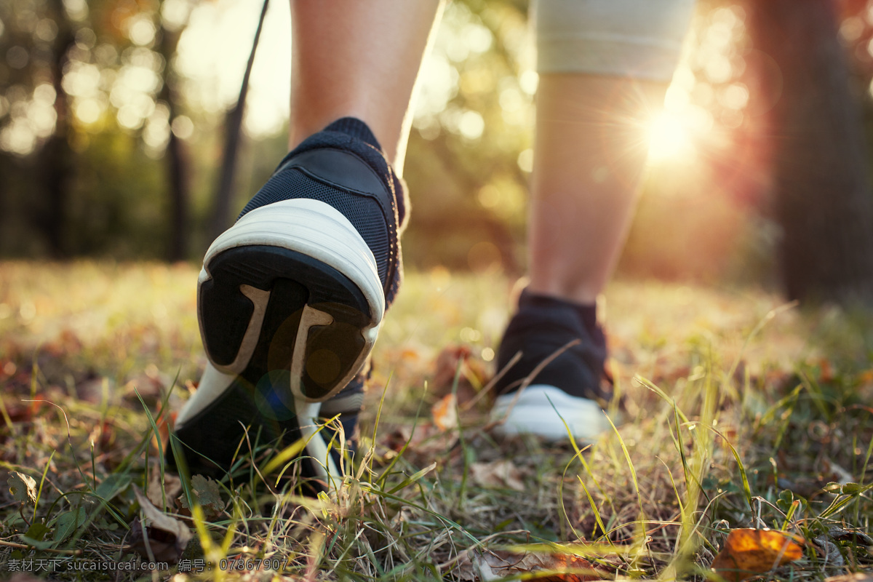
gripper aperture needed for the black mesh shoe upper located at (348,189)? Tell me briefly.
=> Probably around 0.086 metres.
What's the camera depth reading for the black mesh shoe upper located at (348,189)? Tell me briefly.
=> Somewhere near 0.332 metres.
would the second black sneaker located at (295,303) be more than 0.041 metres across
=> Yep
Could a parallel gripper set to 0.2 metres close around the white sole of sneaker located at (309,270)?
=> Yep
